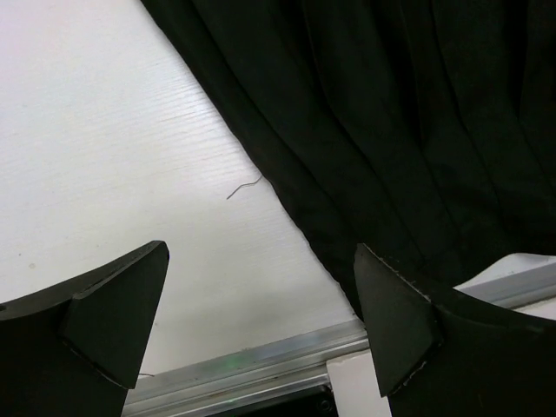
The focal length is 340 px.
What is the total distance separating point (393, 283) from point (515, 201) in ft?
0.86

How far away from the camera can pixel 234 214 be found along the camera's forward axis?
0.30 m

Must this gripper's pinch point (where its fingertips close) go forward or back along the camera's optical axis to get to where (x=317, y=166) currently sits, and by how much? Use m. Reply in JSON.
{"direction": "forward", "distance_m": 0.138}

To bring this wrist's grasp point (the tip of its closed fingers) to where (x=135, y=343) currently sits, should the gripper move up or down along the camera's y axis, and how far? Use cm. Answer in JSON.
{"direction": "down", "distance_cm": 2.9}

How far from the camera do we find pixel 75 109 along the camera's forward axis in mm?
290

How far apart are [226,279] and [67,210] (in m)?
0.15

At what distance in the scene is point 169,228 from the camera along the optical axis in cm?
30.0

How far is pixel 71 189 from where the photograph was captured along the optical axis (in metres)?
0.29

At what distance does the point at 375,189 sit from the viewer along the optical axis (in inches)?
11.53

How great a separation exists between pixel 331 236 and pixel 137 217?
0.17 meters

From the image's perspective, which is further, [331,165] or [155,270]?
[331,165]

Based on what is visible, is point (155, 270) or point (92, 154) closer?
point (155, 270)

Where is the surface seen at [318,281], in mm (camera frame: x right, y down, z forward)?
(43, 63, 311)

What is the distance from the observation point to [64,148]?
0.29 meters

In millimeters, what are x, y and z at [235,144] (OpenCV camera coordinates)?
(-31, -59, 298)

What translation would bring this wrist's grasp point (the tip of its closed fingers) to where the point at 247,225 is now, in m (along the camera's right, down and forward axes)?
(-0.016, -0.005, 0.154)

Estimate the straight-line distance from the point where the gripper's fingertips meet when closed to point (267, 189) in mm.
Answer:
157

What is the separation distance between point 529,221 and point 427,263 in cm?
9.4

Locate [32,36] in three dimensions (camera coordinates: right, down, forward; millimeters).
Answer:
(-201, -148, 283)

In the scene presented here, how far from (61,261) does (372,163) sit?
0.29m

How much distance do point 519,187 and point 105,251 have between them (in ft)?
1.20

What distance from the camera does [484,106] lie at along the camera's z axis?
28.7cm

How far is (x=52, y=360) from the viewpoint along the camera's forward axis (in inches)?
2.89

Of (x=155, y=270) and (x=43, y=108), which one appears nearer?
(x=155, y=270)

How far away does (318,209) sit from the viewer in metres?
0.29
